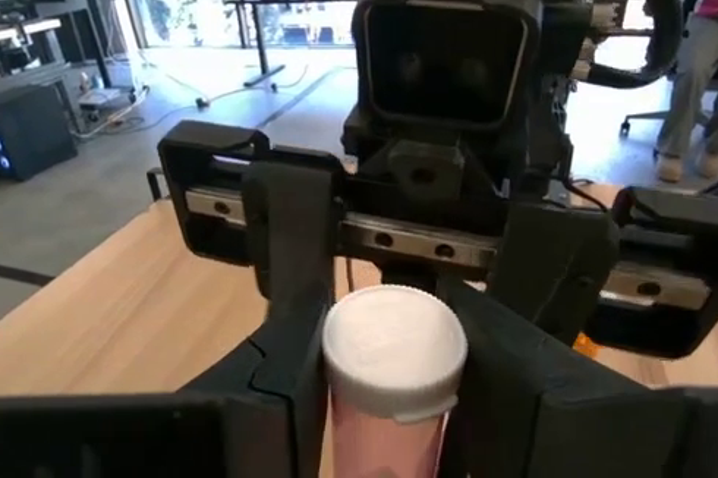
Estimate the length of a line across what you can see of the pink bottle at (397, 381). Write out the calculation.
Actual size ≈ 2.1 cm
Endpoints: (330, 381), (457, 381)
Size in the image = 457 − 330 = 127 px
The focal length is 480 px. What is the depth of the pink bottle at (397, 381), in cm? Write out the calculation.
Distance from the camera = focal length × actual size ÷ size in the image = 480 × 2.1 ÷ 127 = 7.9 cm
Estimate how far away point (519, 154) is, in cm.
14.4
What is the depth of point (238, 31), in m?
4.478
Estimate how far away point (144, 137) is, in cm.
345.3
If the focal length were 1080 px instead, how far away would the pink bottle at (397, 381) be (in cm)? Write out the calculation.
Distance from the camera = focal length × actual size ÷ size in the image = 1080 × 2.1 ÷ 127 = 17.9 cm
